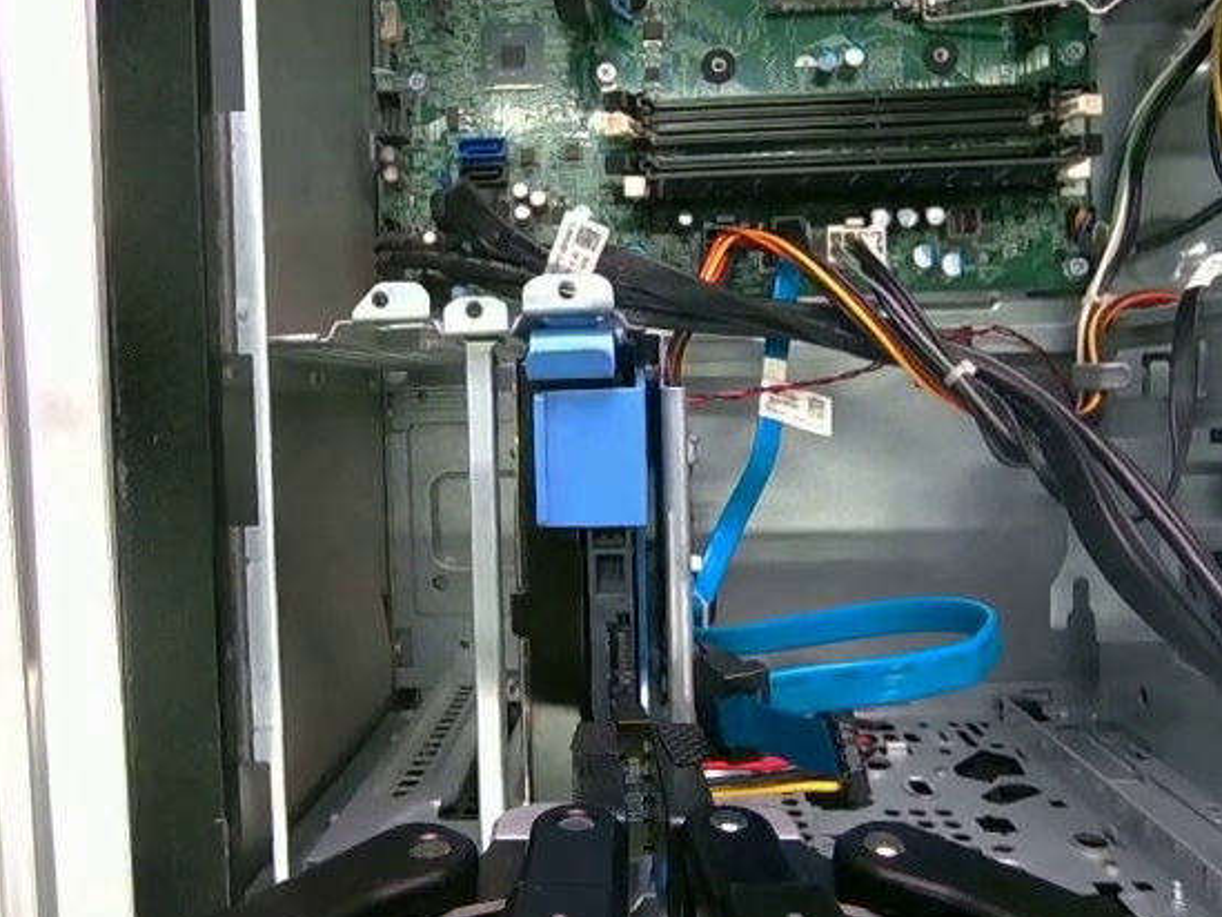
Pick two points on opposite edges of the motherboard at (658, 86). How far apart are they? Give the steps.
True size ≈ 23.9 cm
Edges: (377, 86), (1089, 86)
Size in the image = 1089 - 377 = 712 px
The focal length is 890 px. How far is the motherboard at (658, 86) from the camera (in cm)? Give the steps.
Distance = focal length × true size / size in the image = 890 × 23.9 / 712 = 29.9 cm
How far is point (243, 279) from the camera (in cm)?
16.3
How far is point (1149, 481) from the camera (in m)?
0.22
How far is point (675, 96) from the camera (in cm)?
30.6
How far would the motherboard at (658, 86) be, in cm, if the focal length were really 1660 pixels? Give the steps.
Distance = focal length × true size / size in the image = 1660 × 23.9 / 712 = 55.7 cm
